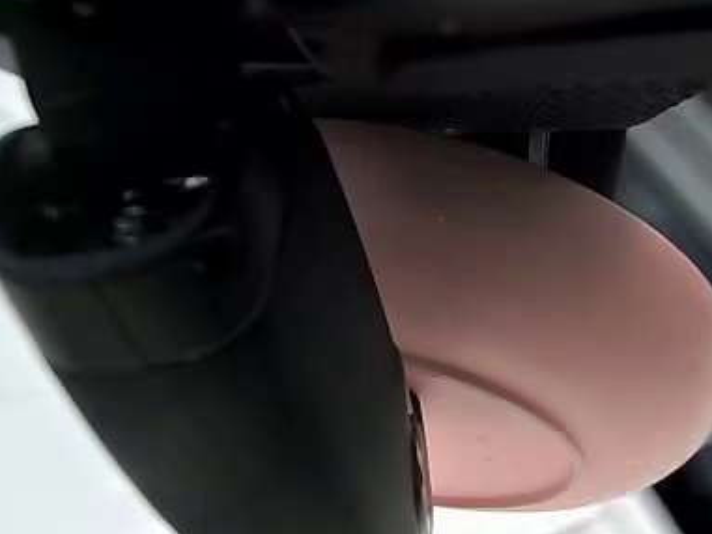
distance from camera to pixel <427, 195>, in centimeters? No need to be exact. About 8 centimeters from the camera.
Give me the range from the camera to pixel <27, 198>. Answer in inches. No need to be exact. 2 inches from the camera.
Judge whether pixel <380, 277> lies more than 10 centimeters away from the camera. no
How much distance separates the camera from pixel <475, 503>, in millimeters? 119 millimeters or so.
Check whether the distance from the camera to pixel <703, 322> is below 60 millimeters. no
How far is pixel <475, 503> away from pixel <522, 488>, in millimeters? approx 15 millimeters
